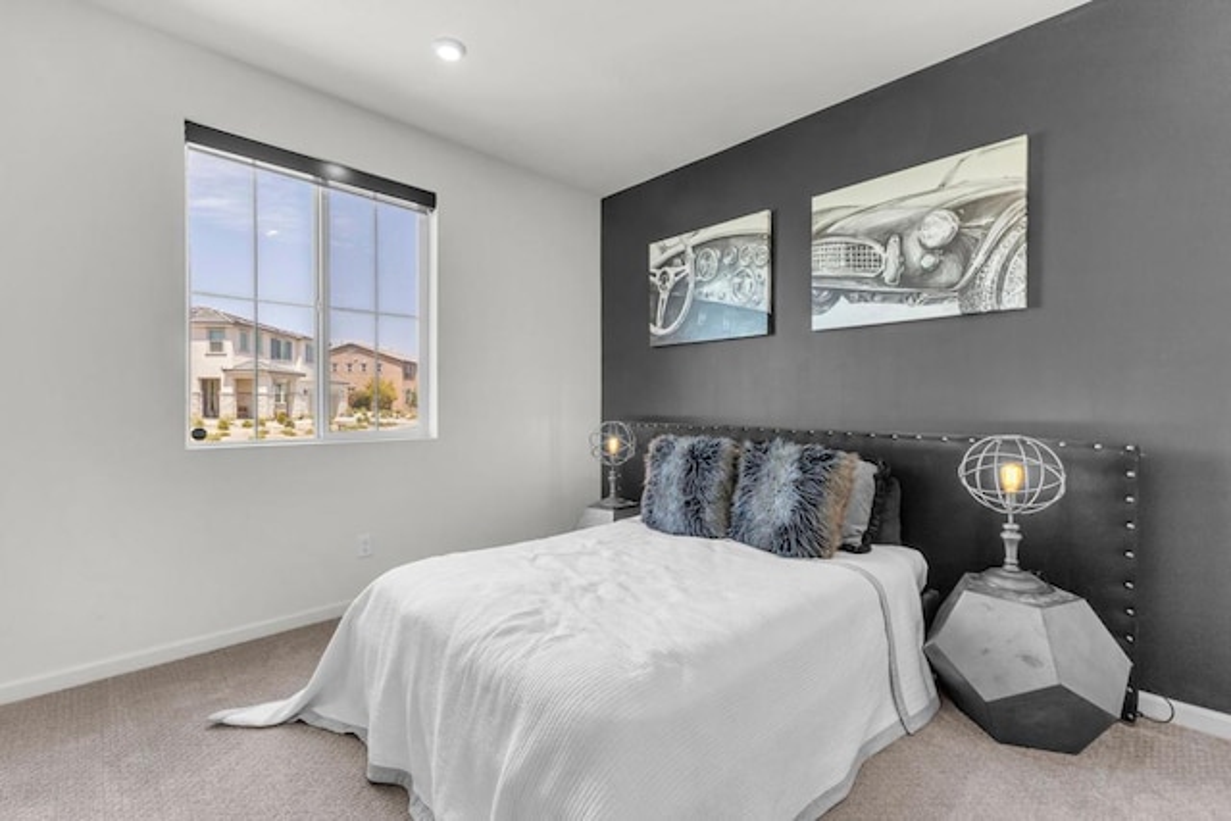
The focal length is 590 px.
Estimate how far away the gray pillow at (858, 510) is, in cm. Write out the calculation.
Opposite edges: (867, 460), (852, 551)
Physical size ≈ 37.4 cm
Size in pixels = √((867 − 852)² + (551 − 460)²) = 92 px
Depth = focal length × physical size ÷ size in pixels = 590 × 37.4 ÷ 92 = 239.8 cm
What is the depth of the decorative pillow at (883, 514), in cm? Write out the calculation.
Opposite edges: (887, 476), (886, 545)
Physical size ≈ 29.0 cm
Size in pixels = √((887 − 886)² + (545 − 476)²) = 69 px
Depth = focal length × physical size ÷ size in pixels = 590 × 29.0 ÷ 69 = 248.0 cm
